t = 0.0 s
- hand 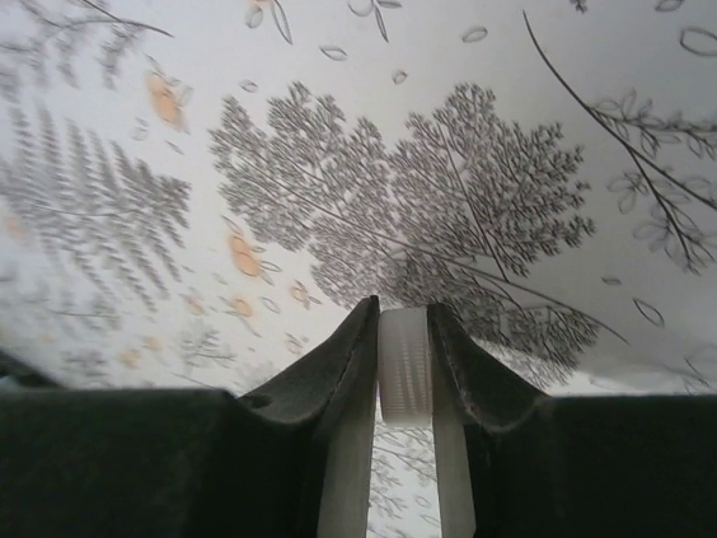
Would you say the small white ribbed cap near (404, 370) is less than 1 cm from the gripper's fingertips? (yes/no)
no
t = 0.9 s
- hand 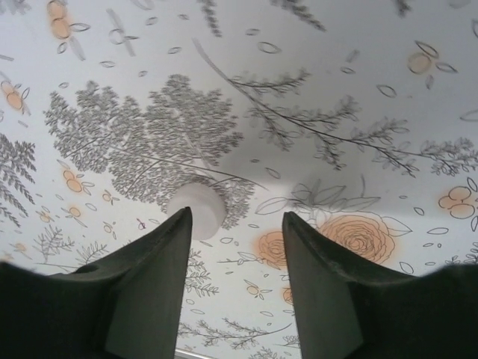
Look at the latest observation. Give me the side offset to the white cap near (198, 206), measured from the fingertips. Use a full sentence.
Measured sideways from the fingers, the position of the white cap near (198, 206) is 2 cm to the left.
